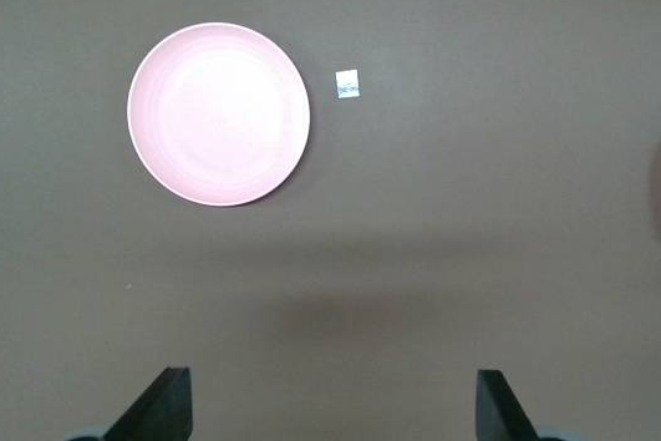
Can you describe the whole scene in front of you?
You are looking down at a mostly empty grey-brown surface with a round pink plate towards the upper left and a small white rectangular piece to the right of it. Your two dark gripper fingers show at the bottom, with soft shadows on the surface between them and the plate. A dark reddish shape is just visible at the right edge.
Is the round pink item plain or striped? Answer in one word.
Plain
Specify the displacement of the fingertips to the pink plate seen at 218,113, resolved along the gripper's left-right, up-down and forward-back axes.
The fingertips need to go 0.157 metres to the left, 0.122 metres up and 0.390 metres forward.
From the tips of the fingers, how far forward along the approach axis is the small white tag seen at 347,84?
0.400 metres forward.
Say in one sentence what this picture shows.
A round pink plate and a small white tag-like piece lie on a plain grey-brown surface, with two dark gripper fingers at the bottom edge.
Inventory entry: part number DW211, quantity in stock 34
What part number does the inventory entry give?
Part number DW211
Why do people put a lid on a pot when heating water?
A lid keeps heat in, so the water boils sooner.
